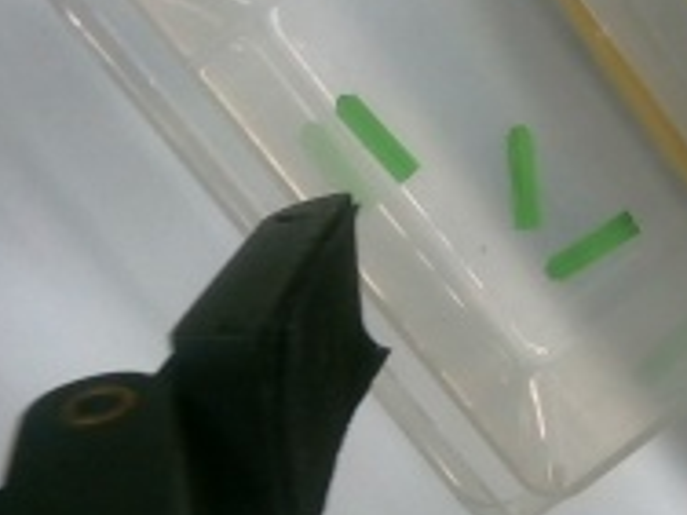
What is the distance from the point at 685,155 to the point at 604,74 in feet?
0.151

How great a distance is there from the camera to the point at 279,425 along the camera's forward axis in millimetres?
78

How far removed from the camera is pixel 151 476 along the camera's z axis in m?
0.067

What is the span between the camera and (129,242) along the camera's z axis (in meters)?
0.343

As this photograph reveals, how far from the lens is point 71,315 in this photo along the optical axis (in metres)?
0.349

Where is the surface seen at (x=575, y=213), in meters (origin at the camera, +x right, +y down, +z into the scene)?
(0.093, -0.018, 0.310)

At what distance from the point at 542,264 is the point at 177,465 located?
0.263 meters

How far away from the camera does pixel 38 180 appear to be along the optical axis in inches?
13.69

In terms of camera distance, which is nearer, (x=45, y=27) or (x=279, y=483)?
(x=279, y=483)

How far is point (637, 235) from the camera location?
1.003 ft

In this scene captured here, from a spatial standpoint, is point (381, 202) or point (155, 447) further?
point (381, 202)

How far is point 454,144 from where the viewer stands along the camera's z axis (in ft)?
1.038

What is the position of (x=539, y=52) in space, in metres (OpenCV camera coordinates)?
(0.077, -0.081, 0.308)

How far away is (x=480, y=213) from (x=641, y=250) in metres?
0.067

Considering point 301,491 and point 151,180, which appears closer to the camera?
point 301,491

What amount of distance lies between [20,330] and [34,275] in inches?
0.92

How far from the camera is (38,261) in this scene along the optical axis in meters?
0.350
